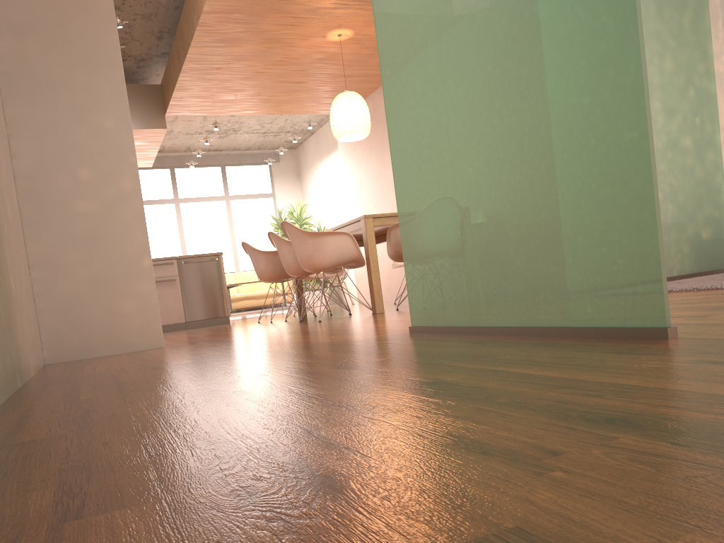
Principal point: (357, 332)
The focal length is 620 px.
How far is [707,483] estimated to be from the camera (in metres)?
0.56

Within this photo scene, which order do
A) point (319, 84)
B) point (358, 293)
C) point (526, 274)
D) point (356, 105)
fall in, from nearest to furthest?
point (526, 274), point (356, 105), point (319, 84), point (358, 293)

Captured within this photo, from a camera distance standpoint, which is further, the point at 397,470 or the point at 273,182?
the point at 273,182

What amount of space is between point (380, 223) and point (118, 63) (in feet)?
7.30

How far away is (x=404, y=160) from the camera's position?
101 inches

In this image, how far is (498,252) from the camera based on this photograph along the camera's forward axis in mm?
2081

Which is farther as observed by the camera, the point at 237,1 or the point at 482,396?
the point at 237,1

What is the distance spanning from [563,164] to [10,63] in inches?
139

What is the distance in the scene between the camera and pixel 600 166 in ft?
5.35

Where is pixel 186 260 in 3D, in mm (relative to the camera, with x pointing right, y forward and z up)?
(-2078, 7578, 869)

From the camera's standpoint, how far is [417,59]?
237 centimetres

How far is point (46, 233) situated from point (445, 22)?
283 cm

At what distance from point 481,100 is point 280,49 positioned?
5.09 m

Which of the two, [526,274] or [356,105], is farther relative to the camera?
[356,105]

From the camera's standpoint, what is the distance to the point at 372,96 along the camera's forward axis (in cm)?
832

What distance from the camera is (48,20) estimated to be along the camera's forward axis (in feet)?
12.6

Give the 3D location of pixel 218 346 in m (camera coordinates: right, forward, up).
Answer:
(-0.77, 3.45, -0.08)

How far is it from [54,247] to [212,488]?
11.9 feet

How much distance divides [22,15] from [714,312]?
13.4 ft

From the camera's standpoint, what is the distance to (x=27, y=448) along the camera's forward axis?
1.15m

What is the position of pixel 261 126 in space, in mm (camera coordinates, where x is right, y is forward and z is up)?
(-1750, 11364, 3750)

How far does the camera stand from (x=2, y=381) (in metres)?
2.05

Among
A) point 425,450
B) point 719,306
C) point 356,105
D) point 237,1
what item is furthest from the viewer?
point 356,105
